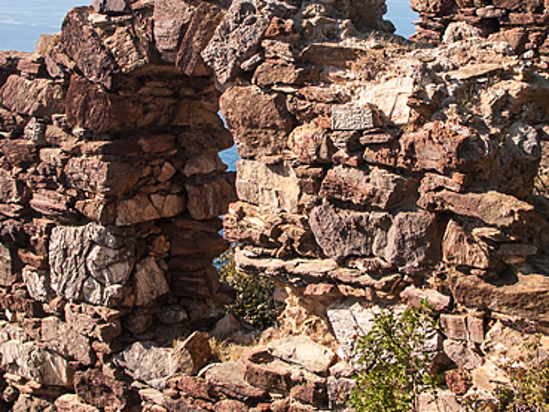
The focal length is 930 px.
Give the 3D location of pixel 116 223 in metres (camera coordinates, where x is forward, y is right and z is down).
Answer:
(7.01, -1.18, 0.13)

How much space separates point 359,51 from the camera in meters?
5.90

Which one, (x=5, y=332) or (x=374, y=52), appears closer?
(x=374, y=52)

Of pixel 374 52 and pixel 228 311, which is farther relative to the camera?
pixel 228 311

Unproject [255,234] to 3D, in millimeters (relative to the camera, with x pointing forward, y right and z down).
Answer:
(6009, -123, 179)

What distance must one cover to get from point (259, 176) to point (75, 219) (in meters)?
1.79

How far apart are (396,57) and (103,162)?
230 cm

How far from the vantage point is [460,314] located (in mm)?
5277

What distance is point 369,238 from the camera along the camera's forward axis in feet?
18.2

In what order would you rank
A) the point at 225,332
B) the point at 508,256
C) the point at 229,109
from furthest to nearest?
the point at 225,332
the point at 229,109
the point at 508,256

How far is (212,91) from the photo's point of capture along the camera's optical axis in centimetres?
739

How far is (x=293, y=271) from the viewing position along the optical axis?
19.1 feet

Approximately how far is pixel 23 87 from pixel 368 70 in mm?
2845

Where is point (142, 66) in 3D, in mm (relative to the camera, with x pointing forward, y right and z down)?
(6649, -949, -1004)

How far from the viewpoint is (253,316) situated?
8704 millimetres

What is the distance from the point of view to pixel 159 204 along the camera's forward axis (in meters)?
7.27

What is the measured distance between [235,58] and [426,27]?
5.22m

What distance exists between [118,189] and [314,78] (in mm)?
1865

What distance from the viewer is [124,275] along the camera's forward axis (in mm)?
7058

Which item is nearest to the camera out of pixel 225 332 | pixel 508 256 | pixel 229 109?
pixel 508 256

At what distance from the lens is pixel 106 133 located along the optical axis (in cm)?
698

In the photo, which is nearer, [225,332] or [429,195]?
[429,195]

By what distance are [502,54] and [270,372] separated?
260cm
